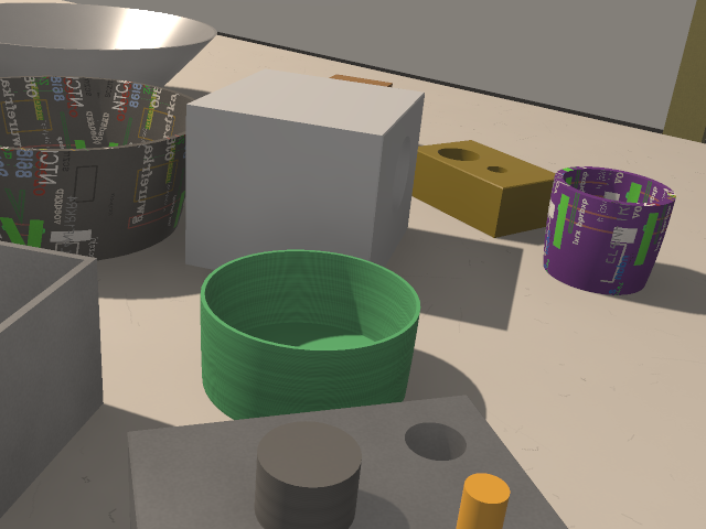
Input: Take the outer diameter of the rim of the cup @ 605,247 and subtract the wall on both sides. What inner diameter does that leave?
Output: approximately 4.2 cm
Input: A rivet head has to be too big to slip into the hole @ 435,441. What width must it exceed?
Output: approximately 1.4 cm
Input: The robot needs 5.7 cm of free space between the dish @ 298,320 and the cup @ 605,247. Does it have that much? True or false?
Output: true
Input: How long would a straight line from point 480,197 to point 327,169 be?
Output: approximately 11.3 cm
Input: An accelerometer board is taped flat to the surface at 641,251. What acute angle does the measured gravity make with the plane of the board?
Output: approximately 4 degrees
